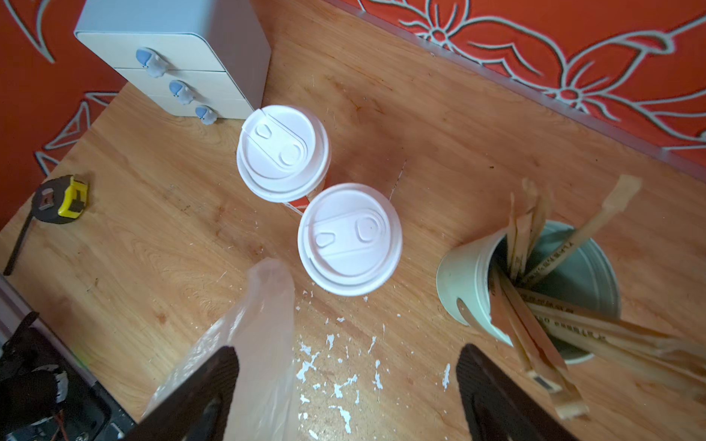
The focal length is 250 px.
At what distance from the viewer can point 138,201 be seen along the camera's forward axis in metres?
0.43

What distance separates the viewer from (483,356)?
0.282ft

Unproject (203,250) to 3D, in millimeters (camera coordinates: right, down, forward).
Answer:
(-239, 44, 400)

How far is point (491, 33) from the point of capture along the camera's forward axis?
1.317 feet

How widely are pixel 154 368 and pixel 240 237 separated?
0.21 metres

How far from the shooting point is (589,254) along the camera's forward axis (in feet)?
0.73

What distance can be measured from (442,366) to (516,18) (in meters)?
0.47

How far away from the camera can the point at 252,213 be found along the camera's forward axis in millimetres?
407

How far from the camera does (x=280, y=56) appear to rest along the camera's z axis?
46.8 cm

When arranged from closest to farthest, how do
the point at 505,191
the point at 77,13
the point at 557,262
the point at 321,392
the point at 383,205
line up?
1. the point at 383,205
2. the point at 557,262
3. the point at 321,392
4. the point at 505,191
5. the point at 77,13

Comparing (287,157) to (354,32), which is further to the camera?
(354,32)

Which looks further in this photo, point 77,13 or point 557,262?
point 77,13

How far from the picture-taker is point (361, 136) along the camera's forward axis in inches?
16.60

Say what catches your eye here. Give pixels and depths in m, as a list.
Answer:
- mint tin (462, 279): 0.262 m

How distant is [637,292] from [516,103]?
0.982 feet

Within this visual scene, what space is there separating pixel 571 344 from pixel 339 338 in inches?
10.04

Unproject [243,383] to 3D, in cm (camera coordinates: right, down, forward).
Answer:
(-14.4, 19.8, 33.0)

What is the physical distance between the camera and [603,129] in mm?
400
